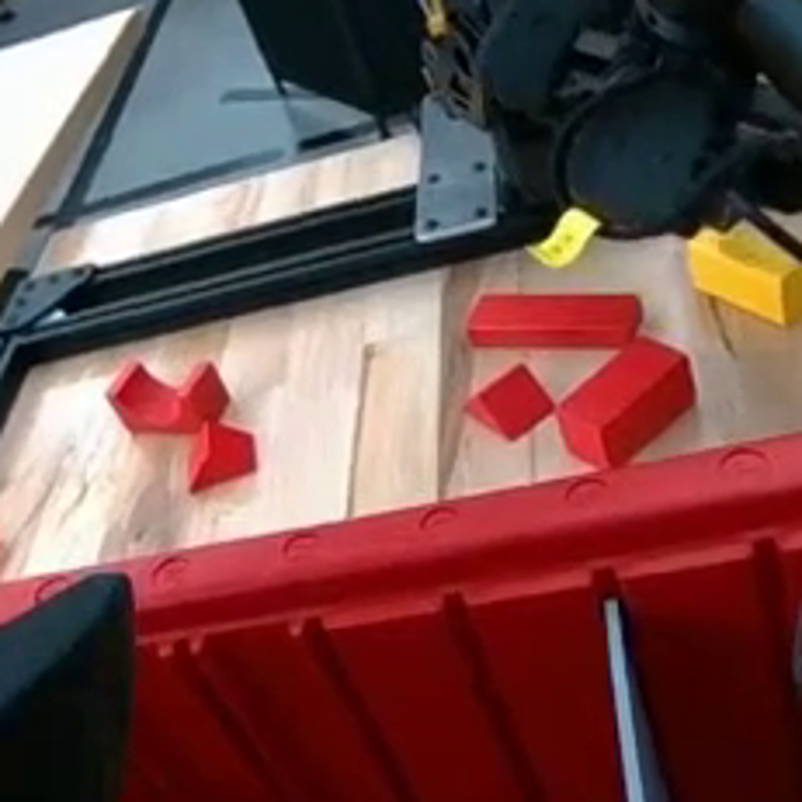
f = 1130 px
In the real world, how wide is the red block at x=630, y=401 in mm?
The red block at x=630, y=401: about 41 millimetres.

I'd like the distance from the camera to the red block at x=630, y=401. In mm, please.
Depth: 518 millimetres.

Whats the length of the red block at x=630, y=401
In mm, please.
close to 70 millimetres

